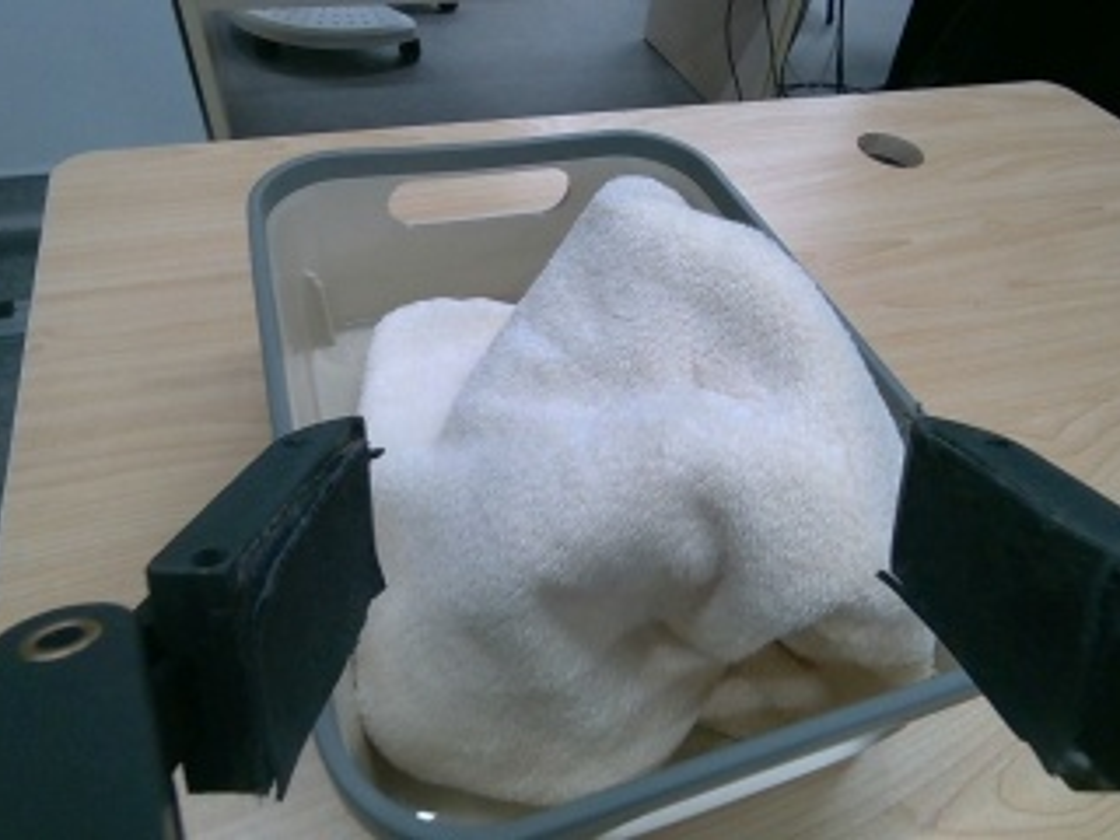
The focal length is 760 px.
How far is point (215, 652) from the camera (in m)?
0.066
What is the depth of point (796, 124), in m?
0.566
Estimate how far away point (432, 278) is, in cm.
36.5
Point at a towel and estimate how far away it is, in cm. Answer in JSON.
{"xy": [635, 432], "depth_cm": 18.7}
